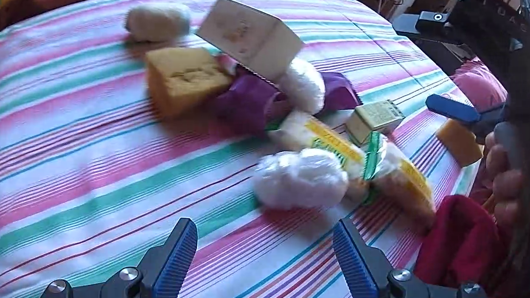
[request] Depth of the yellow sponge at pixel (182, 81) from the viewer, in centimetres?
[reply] Measured from the camera, the yellow sponge at pixel (182, 81) is 19.6 cm away.
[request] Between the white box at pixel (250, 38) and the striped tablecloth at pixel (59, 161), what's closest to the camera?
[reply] When the white box at pixel (250, 38) and the striped tablecloth at pixel (59, 161) are compared by distance to the camera, the closer is the striped tablecloth.
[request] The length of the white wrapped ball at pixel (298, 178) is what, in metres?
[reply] The object referred to as the white wrapped ball at pixel (298, 178) is roughly 0.069 m long.
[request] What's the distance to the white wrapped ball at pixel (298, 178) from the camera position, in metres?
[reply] The white wrapped ball at pixel (298, 178) appears at a camera distance of 0.174 m.
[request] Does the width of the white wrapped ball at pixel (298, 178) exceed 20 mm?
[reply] yes
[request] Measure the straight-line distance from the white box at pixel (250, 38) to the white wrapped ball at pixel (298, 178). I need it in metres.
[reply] The direct distance between the white box at pixel (250, 38) and the white wrapped ball at pixel (298, 178) works out to 0.126 m.
